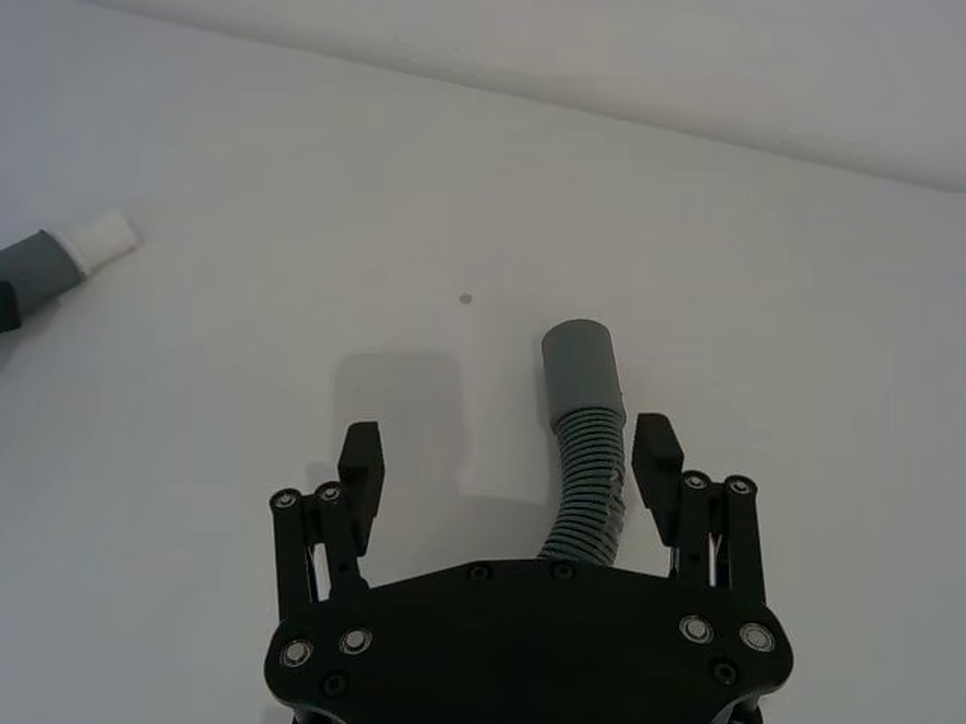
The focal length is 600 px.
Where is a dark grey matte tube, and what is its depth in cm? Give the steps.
Position in the image: (578, 350)
Opposite edges: (546, 376), (616, 368)
Size in the image = √((616 − 546)² + (376 − 368)²) = 70 px
Actual size ≈ 2.4 cm
Distance = focal length × actual size ÷ size in the image = 600 × 2.4 ÷ 70 = 20.6 cm
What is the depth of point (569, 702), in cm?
8.9
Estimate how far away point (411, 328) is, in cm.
24.2
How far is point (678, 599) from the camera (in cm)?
10.7
